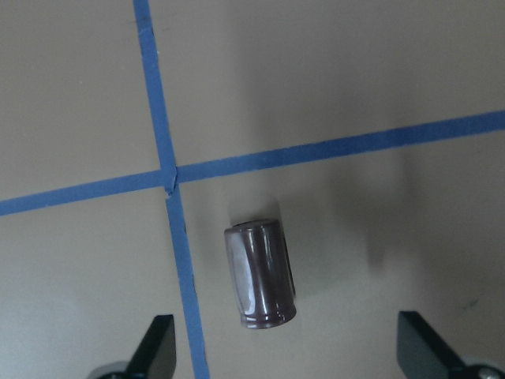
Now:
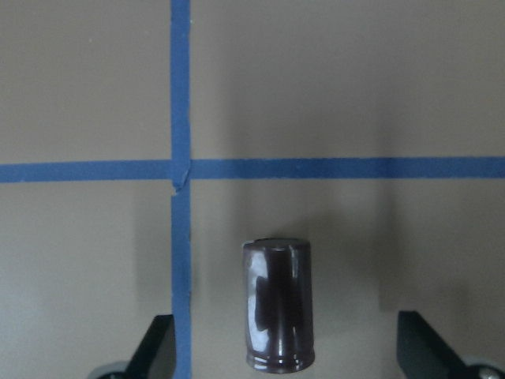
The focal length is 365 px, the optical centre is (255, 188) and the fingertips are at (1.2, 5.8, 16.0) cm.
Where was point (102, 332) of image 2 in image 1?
[129, 318]
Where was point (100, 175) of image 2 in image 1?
[107, 191]
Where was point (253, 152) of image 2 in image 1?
[226, 153]
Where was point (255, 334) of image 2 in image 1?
[243, 300]
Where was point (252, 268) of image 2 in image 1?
[233, 249]
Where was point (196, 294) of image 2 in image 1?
[198, 276]
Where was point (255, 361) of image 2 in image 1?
[247, 321]
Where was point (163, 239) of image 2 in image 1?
[165, 236]
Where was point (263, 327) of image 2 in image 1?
[248, 293]
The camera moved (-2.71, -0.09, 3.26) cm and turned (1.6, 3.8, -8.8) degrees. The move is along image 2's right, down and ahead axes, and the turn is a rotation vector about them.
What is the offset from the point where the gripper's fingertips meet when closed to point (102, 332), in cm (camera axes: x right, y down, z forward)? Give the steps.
In image 1: (129, 318)
Lens distortion: small
Corrected for the turn = (129, 318) rotated by (-1.6, -3.8, 8.8) degrees = (80, 310)
Disparity in x = 80 - 102 = -22 px
Pixels from centre = 80 - 255 = -175 px
Depth = (focal length * move right - pixels from centre * move ahead) / disparity = (365 * (-2.71) - (-175) * 3.26) / (-22) = (-989.15 - (-570.5)) / (-22) = -418.65 / (-22) = 19.0 cm
Right of the camera = (x - centre x) * depth / focal length = (102 - 255) * 19.0 / 365 = -8.0 cm
Down from the camera = (y - centre y) * depth / focal length = (332 - 188) * 19.0 / 365 = 7.5 cm
From the fingertips = (right, down, depth) - fingertips = (-8.0, 7.5, 19.0) - (1.2, 5.8, 16.0) = (-9.2, 1.7, 3.0) cm
Would the fingertips close on that exact spot? no
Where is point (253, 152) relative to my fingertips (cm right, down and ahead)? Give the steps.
In image 1: (226, 153)
Lens distortion: small
Corrected for the turn = (226, 153) rotated by (-1.6, -3.8, 8.8) degrees = (207, 157)
Disparity in x = 207 - 253 = -46 px
Pixels from centre = 207 - 255 = -48 px
Depth = (focal length * move right - pixels from centre * move ahead) / disparity = (365 * (-2.71) - (-48) * 3.26) / (-46) = (-989.15 - (-156.48)) / (-46) = -832.67 / (-46) = 18.1 cm
Right of the camera = (x - centre x) * depth / focal length = (253 - 255) * 18.1 / 365 = -0.1 cm
Down from the camera = (y - centre y) * depth / focal length = (152 - 188) * 18.1 / 365 = -1.8 cm
From the fingertips = (right, down, depth) - fingertips = (-0.1, -1.8, 18.1) - (1.2, 5.8, 16.0) = (-1.3, -7.6, 2.1) cm
Would the fingertips close on that exact spot? no
